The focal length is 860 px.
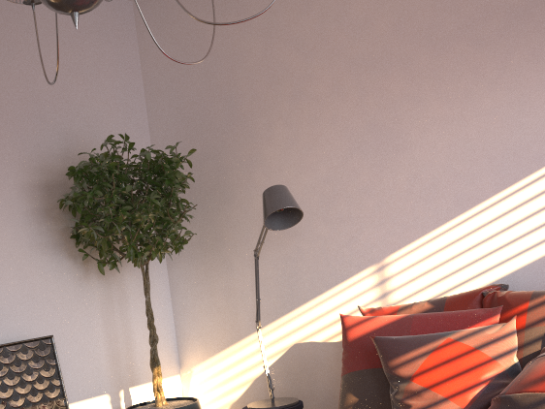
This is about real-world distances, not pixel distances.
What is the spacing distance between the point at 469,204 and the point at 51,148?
225 centimetres

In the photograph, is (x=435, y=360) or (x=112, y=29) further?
(x=112, y=29)

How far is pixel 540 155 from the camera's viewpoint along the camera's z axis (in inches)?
155

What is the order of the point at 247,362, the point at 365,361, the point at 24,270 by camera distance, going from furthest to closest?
the point at 247,362 → the point at 24,270 → the point at 365,361

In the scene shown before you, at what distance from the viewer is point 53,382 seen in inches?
169

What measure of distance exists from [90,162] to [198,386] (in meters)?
1.58

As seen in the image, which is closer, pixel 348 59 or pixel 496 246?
pixel 496 246

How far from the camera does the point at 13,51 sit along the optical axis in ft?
15.2

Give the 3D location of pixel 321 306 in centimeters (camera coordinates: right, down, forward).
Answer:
(27, 56, 465)

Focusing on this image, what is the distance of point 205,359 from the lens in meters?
5.17

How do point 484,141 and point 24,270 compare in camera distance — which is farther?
point 24,270

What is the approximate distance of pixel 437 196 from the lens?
4.23 m

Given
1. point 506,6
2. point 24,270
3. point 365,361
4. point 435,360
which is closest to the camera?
point 435,360

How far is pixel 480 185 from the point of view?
4.10m

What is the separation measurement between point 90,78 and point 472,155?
2.25m

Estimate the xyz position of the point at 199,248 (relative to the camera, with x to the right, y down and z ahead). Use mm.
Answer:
(-439, 266, 5166)

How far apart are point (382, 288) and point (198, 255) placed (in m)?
1.27

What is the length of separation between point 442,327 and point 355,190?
3.49ft

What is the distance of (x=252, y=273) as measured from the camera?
493 centimetres

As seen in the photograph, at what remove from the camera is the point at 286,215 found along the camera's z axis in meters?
4.14

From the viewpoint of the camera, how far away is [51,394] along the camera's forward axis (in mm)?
4255

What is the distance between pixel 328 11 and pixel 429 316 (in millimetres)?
1749

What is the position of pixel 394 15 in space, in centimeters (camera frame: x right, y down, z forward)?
(60, -92, 436)
